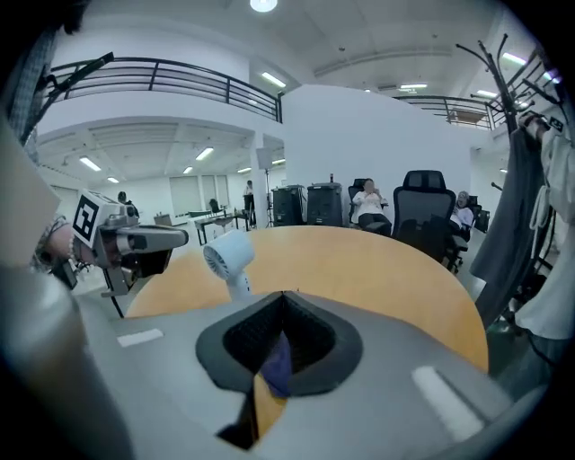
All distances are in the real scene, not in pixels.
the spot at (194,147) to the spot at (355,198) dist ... 162.3 in
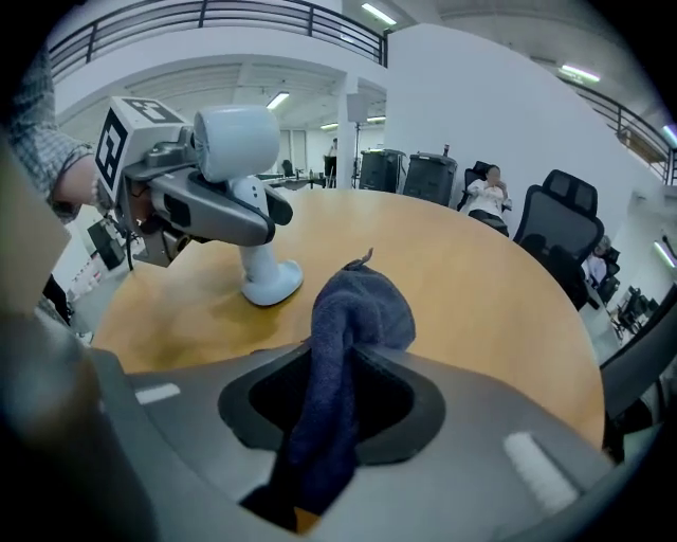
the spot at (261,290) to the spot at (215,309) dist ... 2.4 in
